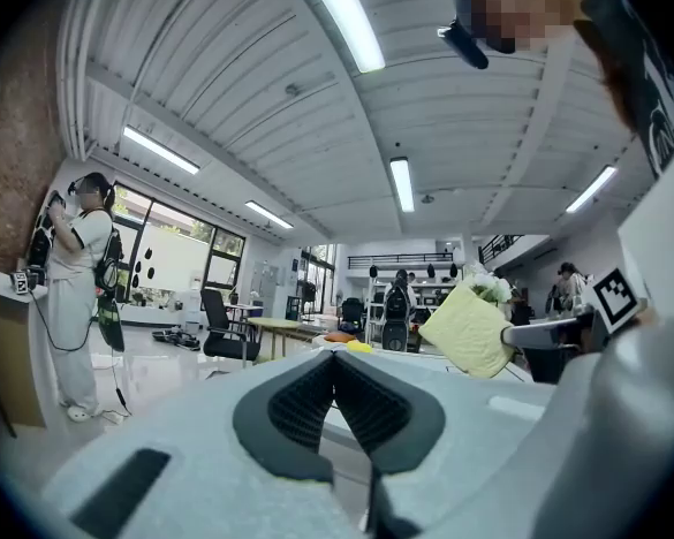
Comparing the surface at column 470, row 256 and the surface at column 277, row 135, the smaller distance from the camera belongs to the surface at column 277, row 135.
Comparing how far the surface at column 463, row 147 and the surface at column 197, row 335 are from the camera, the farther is the surface at column 197, row 335.
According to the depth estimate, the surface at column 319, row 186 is two hundred eighty centimetres from the camera.
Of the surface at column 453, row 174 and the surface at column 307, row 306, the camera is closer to the surface at column 453, row 174.
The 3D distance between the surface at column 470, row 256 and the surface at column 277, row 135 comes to four hundred twenty centimetres.
